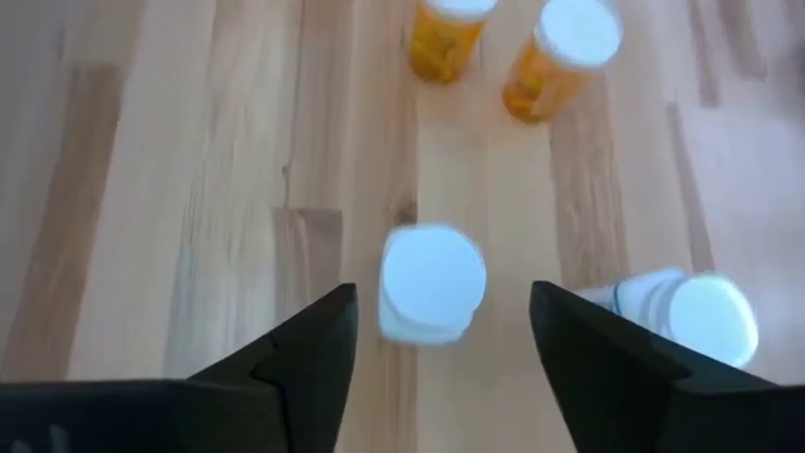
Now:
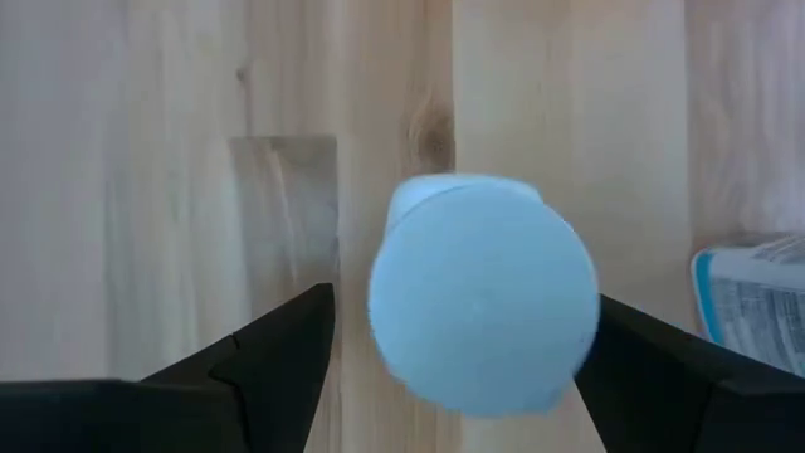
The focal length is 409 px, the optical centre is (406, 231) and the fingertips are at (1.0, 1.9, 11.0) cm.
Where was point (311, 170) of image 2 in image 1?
[325, 231]
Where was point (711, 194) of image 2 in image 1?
[570, 258]
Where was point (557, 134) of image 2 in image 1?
[481, 216]
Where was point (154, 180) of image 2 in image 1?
[215, 233]
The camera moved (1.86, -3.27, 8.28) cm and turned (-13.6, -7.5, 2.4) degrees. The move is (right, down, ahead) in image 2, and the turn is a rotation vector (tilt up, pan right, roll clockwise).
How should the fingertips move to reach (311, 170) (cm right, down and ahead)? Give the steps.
Match in image 1: (325, 231)
Lens distortion: small
With the camera's turn undone = (325, 231) rotated by (13.6, 7.5, -2.4) degrees = (376, 135)
Shift in x = 376 - 311 = 65 px
Pixels from centre = 376 - 406 = -30 px
Depth = (focal length * move right - pixels from centre * move ahead) / shift = (409 * 1.86 - (-30) * 8.28) / 65 = (760.74 - (-248.4)) / 65 = 1009.14 / 65 = 15.5 cm
Right of the camera = (x - centre x) * depth / focal length = (311 - 406) * 15.5 / 409 = -3.6 cm
Down from the camera = (y - centre y) * depth / focal length = (170 - 231) * 15.5 / 409 = -2.3 cm
From the fingertips = (right, down, depth) - fingertips = (-3.6, -2.3, 15.5) - (1.0, 1.9, 11.0) = (-4.6, -4.2, 4.5) cm
Between the fingers? no
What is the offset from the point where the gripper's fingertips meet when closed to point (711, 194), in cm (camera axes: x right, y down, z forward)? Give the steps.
Match in image 1: (570, 258)
Lens distortion: small
With the camera's turn undone = (570, 258) rotated by (13.6, 7.5, -2.4) degrees = (638, 150)
Shift in x = 638 - 711 = -73 px
Pixels from centre = 638 - 406 = 232 px
Depth = (focal length * move right - pixels from centre * move ahead) / shift = (409 * 1.86 - 232 * 8.28) / (-73) = (760.74 - 1920.96) / (-73) = -1160.22 / (-73) = 15.9 cm
Right of the camera ≈ 12.0 cm
Down from the camera ≈ -1.5 cm
From the fingertips = (right, down, depth) - fingertips = (12.0, -1.5, 15.9) - (1.0, 1.9, 11.0) = (11.0, -3.4, 4.9) cm
Between the fingers? no
